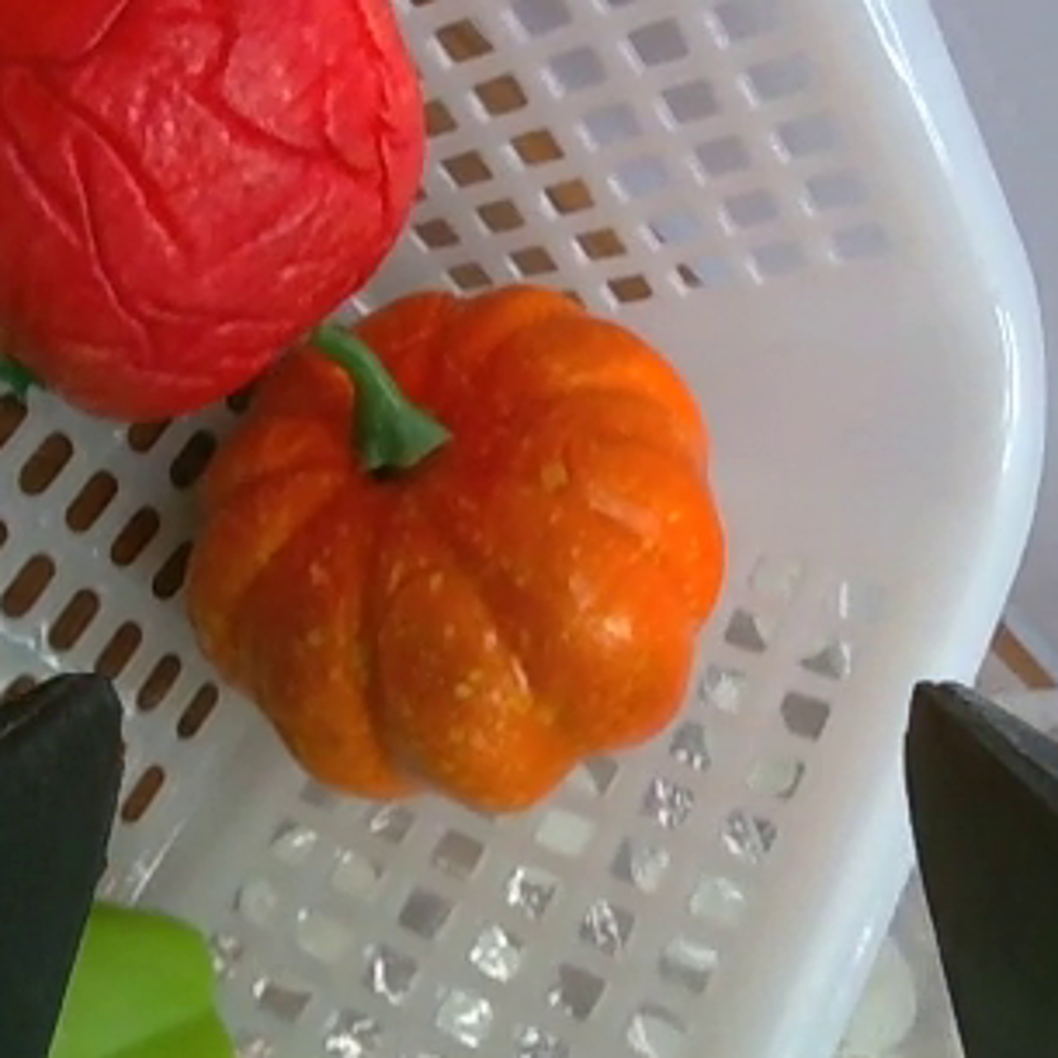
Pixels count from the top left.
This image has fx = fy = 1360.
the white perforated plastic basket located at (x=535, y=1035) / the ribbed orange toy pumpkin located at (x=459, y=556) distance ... 7.4 centimeters.
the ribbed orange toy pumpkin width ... 7.5 centimeters.
